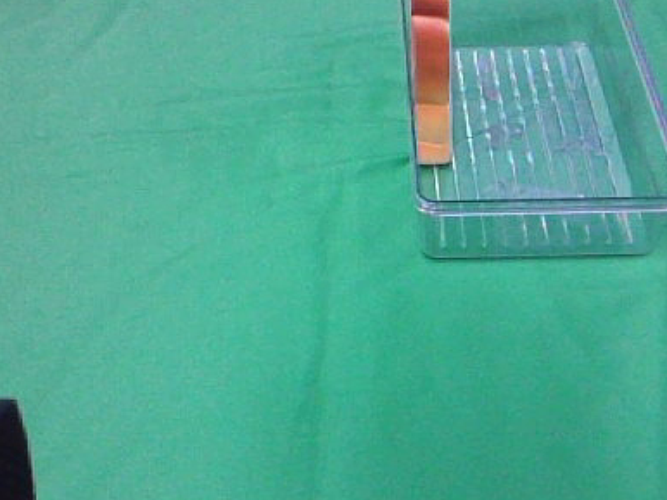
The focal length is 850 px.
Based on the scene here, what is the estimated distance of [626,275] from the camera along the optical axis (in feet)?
1.43

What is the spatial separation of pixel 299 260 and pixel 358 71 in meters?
0.15

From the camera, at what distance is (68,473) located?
0.39 metres

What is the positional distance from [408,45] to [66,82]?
23.3 cm

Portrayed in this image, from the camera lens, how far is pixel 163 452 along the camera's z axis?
38.9 cm

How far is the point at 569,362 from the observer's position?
407 mm

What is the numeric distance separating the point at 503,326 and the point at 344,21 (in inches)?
10.21

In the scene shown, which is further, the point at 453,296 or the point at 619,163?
the point at 619,163

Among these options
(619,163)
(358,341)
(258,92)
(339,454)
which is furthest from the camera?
(258,92)

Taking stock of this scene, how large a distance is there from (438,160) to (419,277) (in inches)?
3.04

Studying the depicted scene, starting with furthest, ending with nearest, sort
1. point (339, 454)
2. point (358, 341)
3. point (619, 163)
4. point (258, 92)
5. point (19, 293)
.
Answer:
point (258, 92)
point (619, 163)
point (19, 293)
point (358, 341)
point (339, 454)

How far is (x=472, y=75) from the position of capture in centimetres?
53.8

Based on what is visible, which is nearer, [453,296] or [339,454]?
[339,454]

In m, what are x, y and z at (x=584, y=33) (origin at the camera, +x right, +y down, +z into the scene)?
(0.163, -0.140, 0.545)

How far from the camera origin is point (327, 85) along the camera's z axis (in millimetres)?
536

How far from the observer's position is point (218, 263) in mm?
453

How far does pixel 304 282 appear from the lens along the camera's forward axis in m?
0.44

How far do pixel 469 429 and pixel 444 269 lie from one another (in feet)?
0.30

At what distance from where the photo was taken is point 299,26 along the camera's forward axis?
1.883ft

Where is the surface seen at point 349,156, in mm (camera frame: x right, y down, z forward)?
(10, -55, 497)

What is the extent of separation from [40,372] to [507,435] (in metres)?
0.22

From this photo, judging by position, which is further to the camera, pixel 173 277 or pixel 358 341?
pixel 173 277

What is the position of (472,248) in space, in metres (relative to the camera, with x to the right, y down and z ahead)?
(0.073, -0.001, 0.443)
